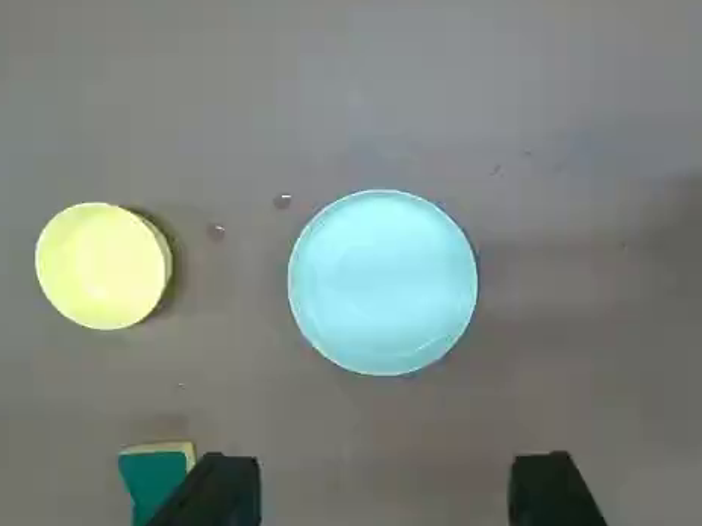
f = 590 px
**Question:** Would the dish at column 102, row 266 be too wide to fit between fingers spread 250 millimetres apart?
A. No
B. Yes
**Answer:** A. No

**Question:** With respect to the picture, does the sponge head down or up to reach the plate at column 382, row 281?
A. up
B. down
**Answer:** A. up

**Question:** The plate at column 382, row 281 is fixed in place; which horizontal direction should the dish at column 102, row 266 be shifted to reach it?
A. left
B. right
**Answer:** B. right

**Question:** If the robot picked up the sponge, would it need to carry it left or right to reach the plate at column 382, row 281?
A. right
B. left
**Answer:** A. right

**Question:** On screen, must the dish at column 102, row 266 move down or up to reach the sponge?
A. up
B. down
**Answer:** B. down

